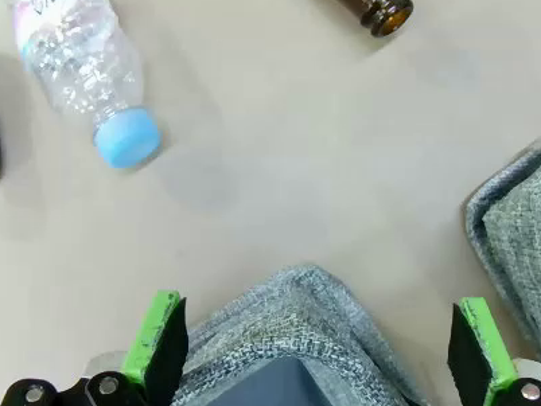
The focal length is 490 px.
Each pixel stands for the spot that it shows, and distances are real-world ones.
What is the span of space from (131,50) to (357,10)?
126 mm

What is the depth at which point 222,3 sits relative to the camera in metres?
0.27

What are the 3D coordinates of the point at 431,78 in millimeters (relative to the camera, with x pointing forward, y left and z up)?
(240, -84, 65)

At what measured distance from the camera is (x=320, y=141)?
249 millimetres

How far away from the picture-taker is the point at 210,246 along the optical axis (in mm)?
256

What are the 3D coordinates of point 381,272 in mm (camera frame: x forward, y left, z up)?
(238, -55, -35)

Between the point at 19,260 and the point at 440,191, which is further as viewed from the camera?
the point at 19,260

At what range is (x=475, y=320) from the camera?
0.380 ft

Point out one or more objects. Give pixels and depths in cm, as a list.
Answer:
- blue-capped plastic bottle (77,53): 23.9 cm

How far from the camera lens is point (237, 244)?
25.3cm

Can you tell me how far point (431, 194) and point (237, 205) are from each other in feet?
0.33

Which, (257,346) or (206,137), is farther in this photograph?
(206,137)

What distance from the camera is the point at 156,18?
272 millimetres

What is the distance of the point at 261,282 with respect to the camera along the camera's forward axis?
249 mm

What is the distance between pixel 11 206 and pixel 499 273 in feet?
0.94

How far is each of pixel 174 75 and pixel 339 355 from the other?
0.19m

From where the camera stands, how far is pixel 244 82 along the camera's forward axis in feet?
0.85

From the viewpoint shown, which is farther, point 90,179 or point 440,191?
point 90,179
